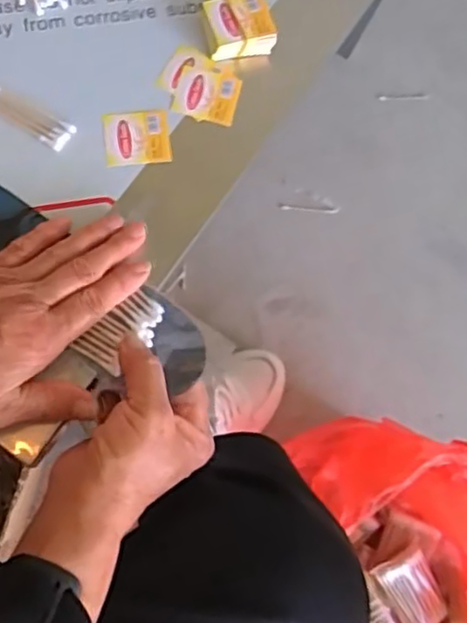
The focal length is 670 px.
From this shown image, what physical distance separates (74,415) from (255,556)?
0.123 meters

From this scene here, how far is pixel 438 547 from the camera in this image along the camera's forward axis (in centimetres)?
79.9

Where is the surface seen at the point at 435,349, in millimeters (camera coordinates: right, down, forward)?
(263, 46, 944)

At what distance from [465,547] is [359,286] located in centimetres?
35.1

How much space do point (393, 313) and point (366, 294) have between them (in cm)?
4.3

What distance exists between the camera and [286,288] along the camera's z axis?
3.035 ft

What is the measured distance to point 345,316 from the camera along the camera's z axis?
0.933m

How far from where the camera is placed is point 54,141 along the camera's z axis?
1.401 feet

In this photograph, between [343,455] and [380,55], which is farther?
[380,55]

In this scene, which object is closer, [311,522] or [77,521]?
[77,521]

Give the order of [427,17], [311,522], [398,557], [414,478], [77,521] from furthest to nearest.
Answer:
[427,17]
[398,557]
[414,478]
[311,522]
[77,521]

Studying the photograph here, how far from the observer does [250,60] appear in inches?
18.68

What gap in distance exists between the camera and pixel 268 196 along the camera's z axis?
3.113ft

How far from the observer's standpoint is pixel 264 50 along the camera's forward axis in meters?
0.464

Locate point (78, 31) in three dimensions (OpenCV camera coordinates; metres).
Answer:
(-0.112, -0.204, 0.455)

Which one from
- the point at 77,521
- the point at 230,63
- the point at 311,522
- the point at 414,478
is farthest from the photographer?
the point at 414,478

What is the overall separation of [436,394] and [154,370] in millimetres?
643

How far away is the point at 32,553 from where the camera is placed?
1.054 ft

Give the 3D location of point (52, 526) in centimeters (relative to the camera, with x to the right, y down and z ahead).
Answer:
(-8.9, 10.3, 33.1)

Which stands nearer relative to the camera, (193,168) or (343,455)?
(193,168)

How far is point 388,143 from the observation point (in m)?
1.004

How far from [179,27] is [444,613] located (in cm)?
64.4

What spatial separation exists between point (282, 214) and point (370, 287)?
155 mm
